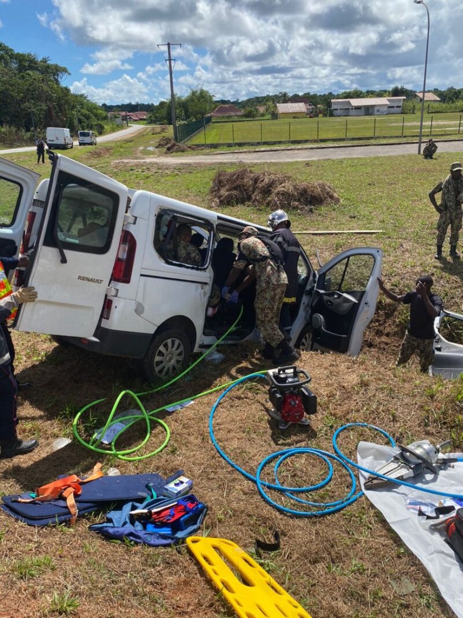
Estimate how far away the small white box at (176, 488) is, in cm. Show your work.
Opposite edges: (165, 494), (191, 480)
Physical size: about 20.9 cm
Size in the image = sqrt((191 - 165)^2 + (494 - 480)^2) = 30 px
Focal length: about 480 px
Distance = focal length * physical size / size in the image = 480 * 20.9 / 30 = 334.4 cm
